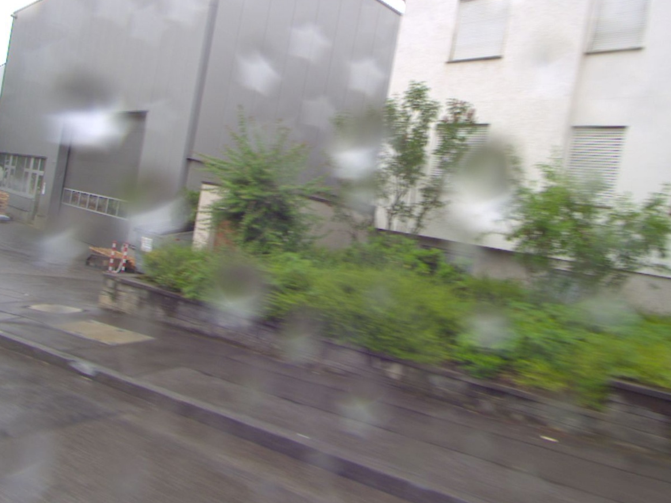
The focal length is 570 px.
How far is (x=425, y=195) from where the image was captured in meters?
11.9

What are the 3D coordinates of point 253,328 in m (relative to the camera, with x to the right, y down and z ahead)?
(-1.02, 0.92, 7.02)

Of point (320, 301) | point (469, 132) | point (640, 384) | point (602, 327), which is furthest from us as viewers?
point (469, 132)

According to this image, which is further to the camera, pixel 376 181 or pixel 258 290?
pixel 376 181

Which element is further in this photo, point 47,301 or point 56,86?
point 56,86

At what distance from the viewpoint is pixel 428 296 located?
647 cm

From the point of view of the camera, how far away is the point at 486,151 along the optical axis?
38.6 ft

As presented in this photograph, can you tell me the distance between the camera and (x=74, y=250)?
757 inches

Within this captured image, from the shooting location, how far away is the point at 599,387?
5.20 metres

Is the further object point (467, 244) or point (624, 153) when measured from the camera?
point (467, 244)

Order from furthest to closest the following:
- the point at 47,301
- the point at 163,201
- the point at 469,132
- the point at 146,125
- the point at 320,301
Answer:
1. the point at 146,125
2. the point at 163,201
3. the point at 469,132
4. the point at 47,301
5. the point at 320,301

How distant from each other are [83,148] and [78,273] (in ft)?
40.2

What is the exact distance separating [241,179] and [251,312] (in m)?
2.87

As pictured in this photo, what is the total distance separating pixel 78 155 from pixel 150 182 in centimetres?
803

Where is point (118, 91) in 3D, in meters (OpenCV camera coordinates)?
(-8.13, -5.75, 21.02)

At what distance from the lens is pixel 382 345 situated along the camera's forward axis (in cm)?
616

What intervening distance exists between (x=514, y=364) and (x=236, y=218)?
542cm

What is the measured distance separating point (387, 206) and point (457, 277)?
5297 mm

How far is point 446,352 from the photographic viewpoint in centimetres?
608

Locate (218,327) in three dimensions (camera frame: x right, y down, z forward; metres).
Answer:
(-1.51, 0.94, 7.28)

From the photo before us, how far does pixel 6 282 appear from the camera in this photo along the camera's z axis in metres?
10.1

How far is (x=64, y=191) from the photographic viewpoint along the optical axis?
25.1m

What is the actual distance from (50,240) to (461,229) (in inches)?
636
